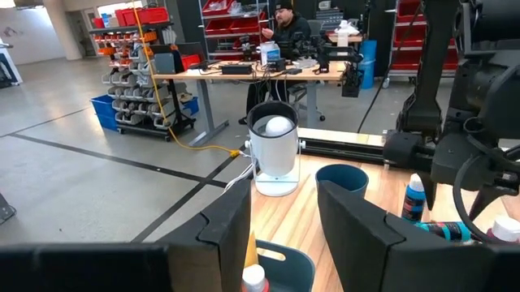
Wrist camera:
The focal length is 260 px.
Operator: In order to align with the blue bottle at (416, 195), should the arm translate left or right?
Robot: For the blue bottle at (416, 195), it's right.
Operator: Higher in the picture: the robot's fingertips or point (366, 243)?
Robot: The robot's fingertips are higher in the picture.
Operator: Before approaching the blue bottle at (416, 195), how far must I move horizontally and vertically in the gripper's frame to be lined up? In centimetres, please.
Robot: It's 25.9 cm right and 17.8 cm down in the gripper's frame.
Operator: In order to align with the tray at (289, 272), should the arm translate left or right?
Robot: For the tray at (289, 272), it's right.
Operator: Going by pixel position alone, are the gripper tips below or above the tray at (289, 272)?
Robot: The gripper tips appear above the tray at (289, 272) in the picture.
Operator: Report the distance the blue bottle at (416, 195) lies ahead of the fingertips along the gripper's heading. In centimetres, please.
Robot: Approx. 30.6 cm.
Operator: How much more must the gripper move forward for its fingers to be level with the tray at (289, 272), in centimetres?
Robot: 19.7 cm or so.
